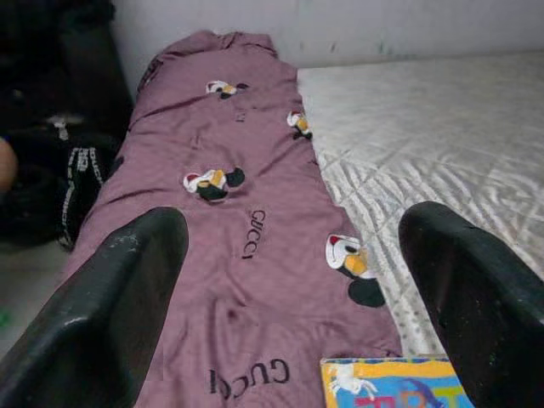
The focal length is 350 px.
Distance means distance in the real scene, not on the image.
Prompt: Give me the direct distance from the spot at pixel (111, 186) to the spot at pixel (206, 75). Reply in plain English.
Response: The Euclidean distance from the spot at pixel (111, 186) to the spot at pixel (206, 75) measures 527 mm.

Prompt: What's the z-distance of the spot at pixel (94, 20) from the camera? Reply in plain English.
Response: The spot at pixel (94, 20) appears at a camera distance of 923 mm.

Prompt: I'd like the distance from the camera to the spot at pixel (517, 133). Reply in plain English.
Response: The distance from the camera to the spot at pixel (517, 133) is 845 mm.

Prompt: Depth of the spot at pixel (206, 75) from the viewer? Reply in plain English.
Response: The estimated depth of the spot at pixel (206, 75) from the camera is 1085 mm.

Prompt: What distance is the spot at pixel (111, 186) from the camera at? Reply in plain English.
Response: From the lens, the spot at pixel (111, 186) is about 729 mm away.

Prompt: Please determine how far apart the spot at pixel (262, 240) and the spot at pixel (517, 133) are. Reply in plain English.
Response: Going straight from the spot at pixel (262, 240) to the spot at pixel (517, 133) covers 715 mm.

